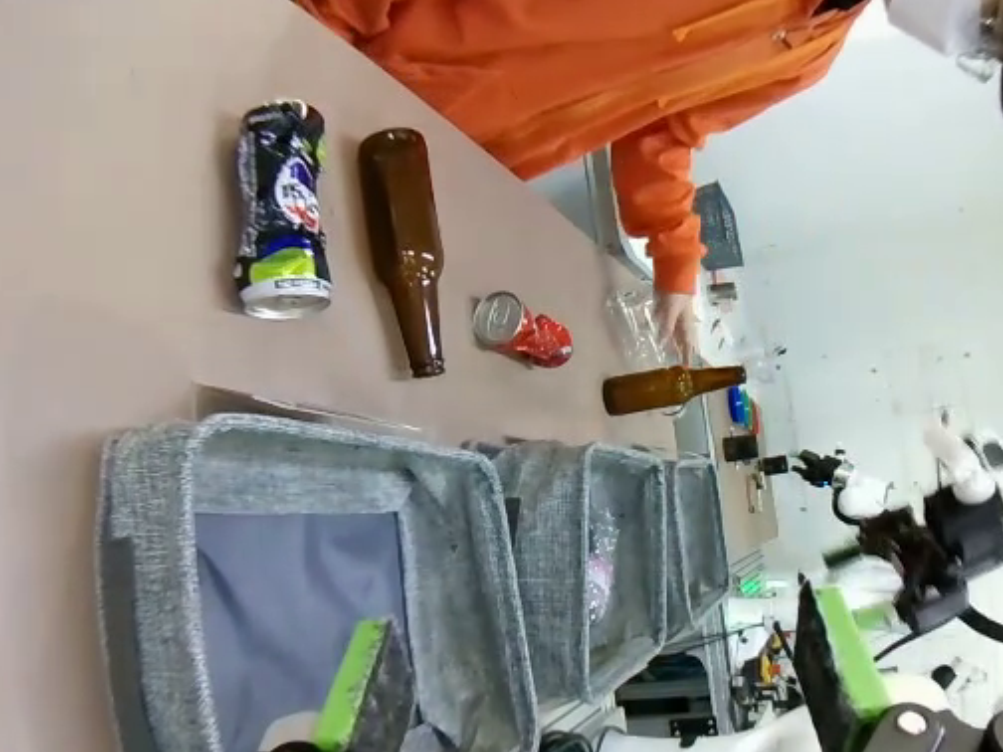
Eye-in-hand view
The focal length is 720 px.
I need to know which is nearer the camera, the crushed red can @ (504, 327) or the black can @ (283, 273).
The black can.
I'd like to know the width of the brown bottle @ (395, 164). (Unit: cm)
~5.4 centimeters.
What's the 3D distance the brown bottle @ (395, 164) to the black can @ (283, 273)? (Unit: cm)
~16.8 centimeters.
